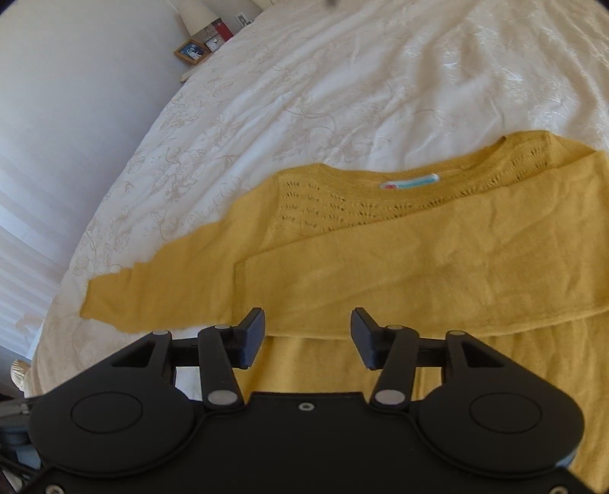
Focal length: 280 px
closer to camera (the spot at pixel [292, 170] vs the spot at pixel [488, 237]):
The spot at pixel [488, 237].
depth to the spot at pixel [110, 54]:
94.0 centimetres.
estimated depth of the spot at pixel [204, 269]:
32.5 centimetres.
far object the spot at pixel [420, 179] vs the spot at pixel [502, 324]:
The spot at pixel [420, 179].
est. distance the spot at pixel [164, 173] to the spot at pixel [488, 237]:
56.1 centimetres.
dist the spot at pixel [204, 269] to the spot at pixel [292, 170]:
15.8 centimetres.
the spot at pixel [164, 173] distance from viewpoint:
51.1 centimetres.
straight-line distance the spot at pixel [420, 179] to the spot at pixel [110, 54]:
165.7 centimetres.
